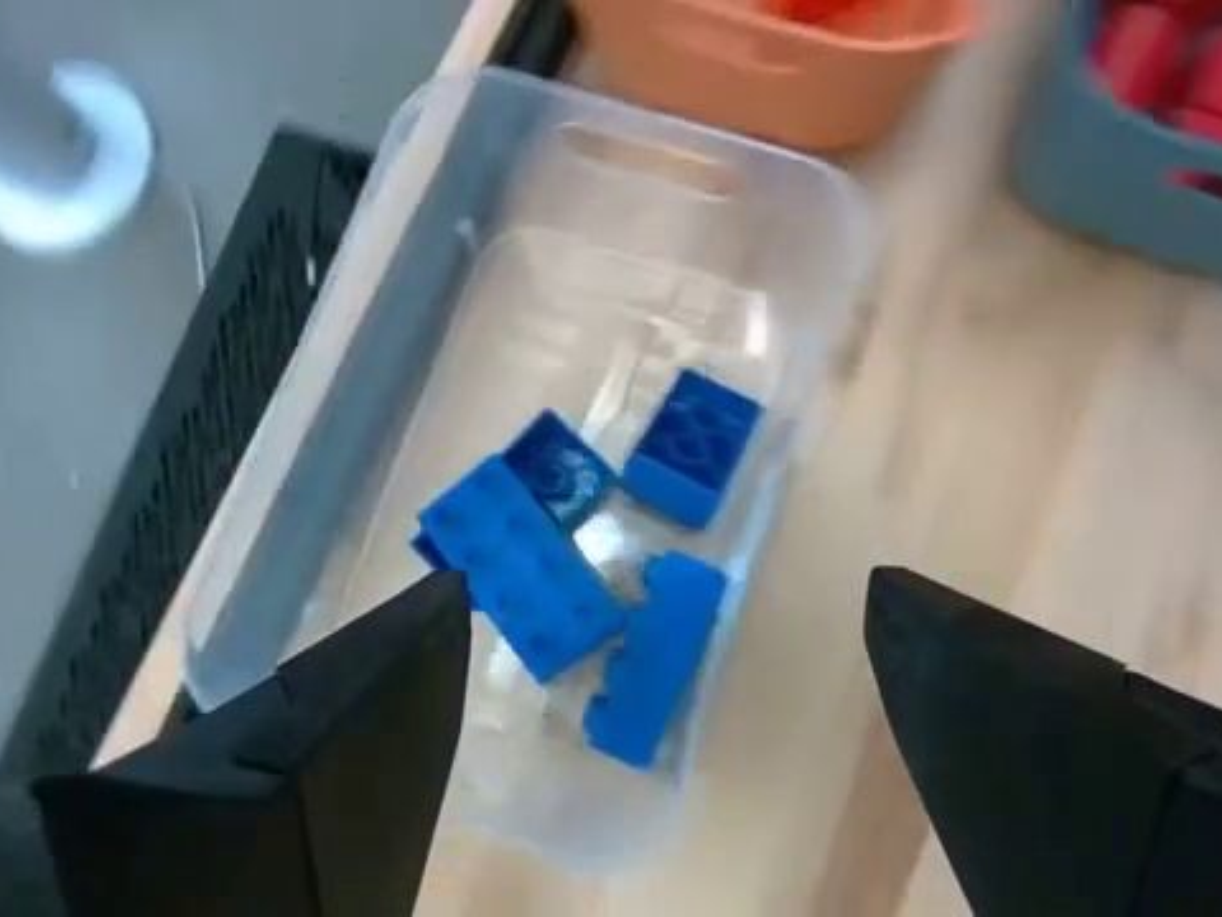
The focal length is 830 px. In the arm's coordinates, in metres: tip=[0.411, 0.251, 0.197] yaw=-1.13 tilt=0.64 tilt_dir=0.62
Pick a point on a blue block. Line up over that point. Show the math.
Blue block: at (653, 666)
Spot straight below the gripper: (691, 661)
Gap right in the image: about -0.011 m
Gap up in the image: about -0.002 m
Image right, in the arm's axes = (cos(yaw), sin(yaw)) = (cos(-1.13), sin(-1.13)) = (0.427, -0.904)
Image up, in the arm's axes = (-sin(yaw), cos(yaw)) = (0.904, 0.427)
Move = gap right * image right + gap up * image up = -0.011 * (0.427, -0.904) + (-0.002) * (0.904, 0.427) = (-0.007, 0.009) m
New position = tip + move = (0.411, 0.251) + (-0.007, 0.009) = (0.404, 0.260) m
Distance to move = sqrt((-0.007)^2 + 0.009^2) = 0.011 m
Lined up before the move (within 0.02 m)? 0.011 < 0.02, so yes
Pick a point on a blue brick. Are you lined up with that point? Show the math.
Blue brick: at (546, 599)
Spot straight below the gripper: (691, 661)
Gap right in the image: about -0.041 m
Gap up in the image: about 0.017 m
Image right, in the arm's axes = (cos(yaw), sin(yaw)) = (cos(-1.13), sin(-1.13)) = (0.427, -0.904)
Image up, in the arm's axes = (-sin(yaw), cos(yaw)) = (0.904, 0.427)
Move = gap right * image right + gap up * image up = -0.041 * (0.427, -0.904) + 0.017 * (0.904, 0.427) = (-0.002, 0.044) m
New position = tip + move = (0.411, 0.251) + (-0.002, 0.044) = (0.409, 0.295) m
Distance to move = sqrt((-0.002)^2 + 0.044^2) = 0.044 m
Lined up (within 0.02 m)? 0.044 >= 0.02, so no
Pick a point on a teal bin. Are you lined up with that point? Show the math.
Teal bin: at (1220, 212)
Spot straight below the gripper: (691, 661)
Gap right in the image: about 0.162 m
Gap up in the image: about 0.127 m
Image right, in the arm's axes = (cos(yaw), sin(yaw)) = (cos(-1.13), sin(-1.13)) = (0.427, -0.904)
Image up, in the arm's axes = (-sin(yaw), cos(yaw)) = (0.904, 0.427)
Move = gap right * image right + gap up * image up = 0.162 * (0.427, -0.904) + 0.127 * (0.904, 0.427) = (0.184, -0.092) m
New position = tip + move = (0.411, 0.251) + (0.184, -0.092) = (0.595, 0.159) m
Distance to move = sqrt(0.184^2 + (-0.092)^2) = 0.206 m
Lined up (within 0.02 m)? 0.206 >= 0.02, so no
